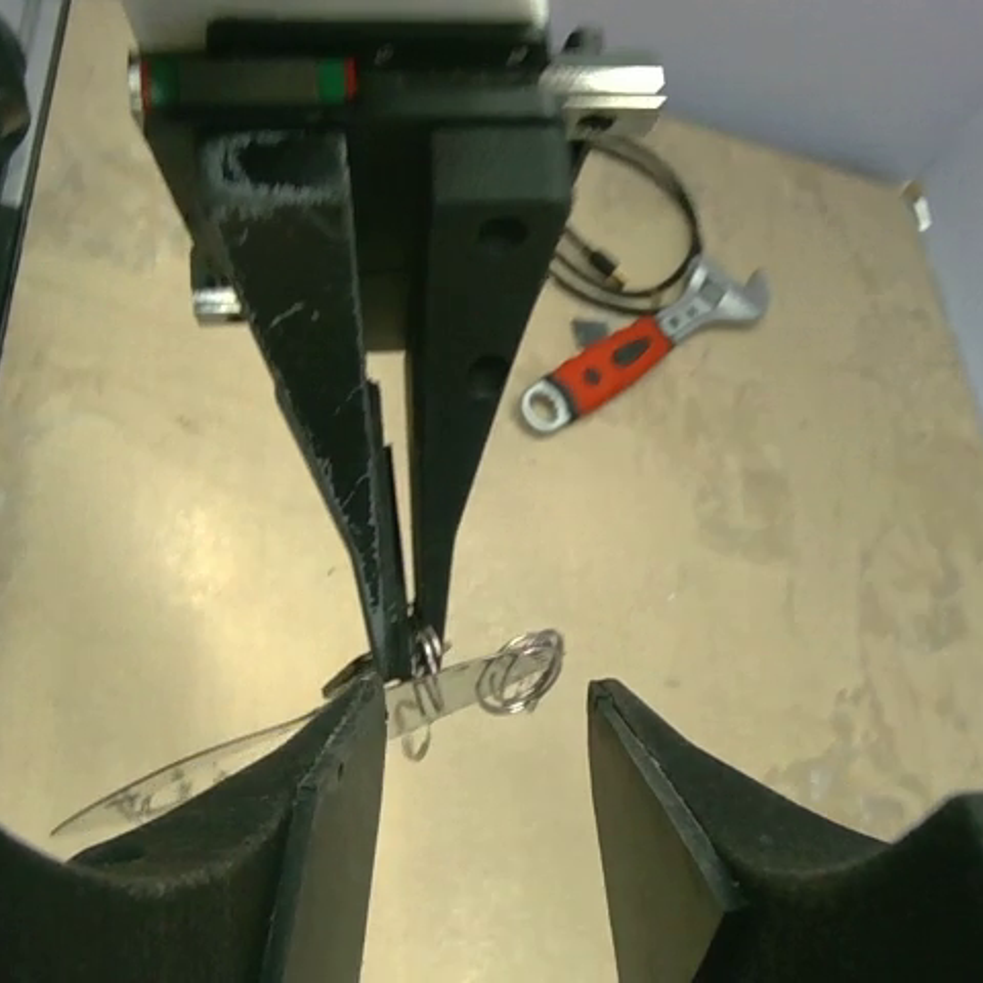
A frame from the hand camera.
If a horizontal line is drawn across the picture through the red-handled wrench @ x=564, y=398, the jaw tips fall below it.
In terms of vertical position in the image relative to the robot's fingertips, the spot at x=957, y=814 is further down.
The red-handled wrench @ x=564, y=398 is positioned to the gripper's right.
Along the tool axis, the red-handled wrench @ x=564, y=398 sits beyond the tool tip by 34.7 cm.
